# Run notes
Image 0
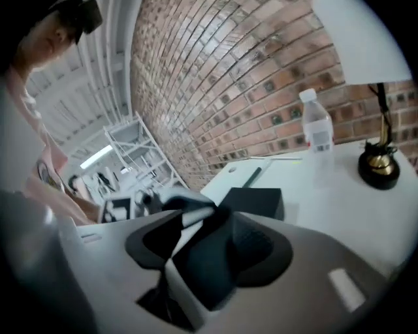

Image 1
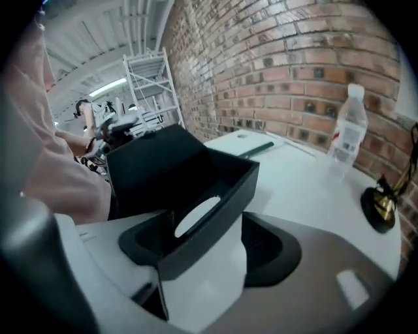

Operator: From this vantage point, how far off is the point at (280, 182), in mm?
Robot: 208 mm
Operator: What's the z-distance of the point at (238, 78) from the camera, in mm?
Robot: 422 mm
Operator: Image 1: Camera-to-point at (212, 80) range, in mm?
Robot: 589 mm
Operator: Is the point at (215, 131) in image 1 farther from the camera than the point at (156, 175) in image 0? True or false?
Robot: False
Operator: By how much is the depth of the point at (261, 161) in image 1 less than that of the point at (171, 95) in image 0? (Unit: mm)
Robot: 348 mm
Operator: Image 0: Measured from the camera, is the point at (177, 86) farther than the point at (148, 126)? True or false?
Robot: False
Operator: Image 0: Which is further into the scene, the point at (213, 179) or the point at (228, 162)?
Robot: The point at (228, 162)
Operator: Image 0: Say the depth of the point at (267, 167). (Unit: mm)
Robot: 380 mm
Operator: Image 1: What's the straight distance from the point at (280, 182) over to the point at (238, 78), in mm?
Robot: 555 mm
